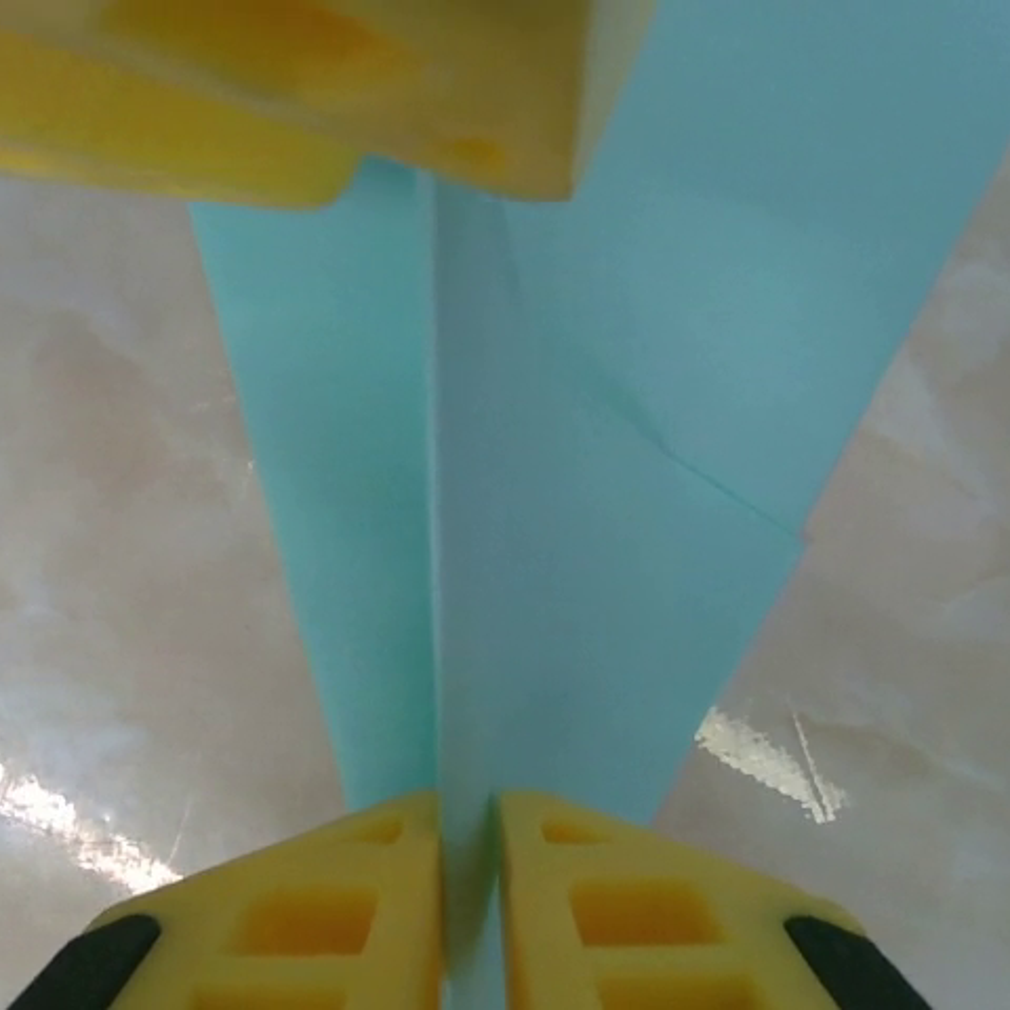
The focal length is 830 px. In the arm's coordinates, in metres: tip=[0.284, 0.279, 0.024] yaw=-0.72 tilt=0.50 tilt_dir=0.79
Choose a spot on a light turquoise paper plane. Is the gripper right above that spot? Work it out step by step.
Light turquoise paper plane: pixel (598, 485)
Spot straight below the gripper: (472, 786)
Gap right in the image ~ 0.017 m
Gap up in the image ~ 0.040 m
Image right, in the arm's axes = (cos(yaw), sin(yaw)) = (cos(-0.72), sin(-0.72)) = (0.752, -0.659)
Image up, in the arm's axes = (-sin(yaw), cos(yaw)) = (0.659, 0.752)
Move = gap right * image right + gap up * image up = 0.017 * (0.752, -0.659) + 0.040 * (0.659, 0.752) = (0.039, 0.019) m
Target = tip + move = (0.284, 0.279) + (0.039, 0.019) = (0.323, 0.298) m
Length of the move = sqrt(0.039**2 + 0.019**2) = 0.043 m
Lined up (within 0.02 m)? 0.043 >= 0.02, so no
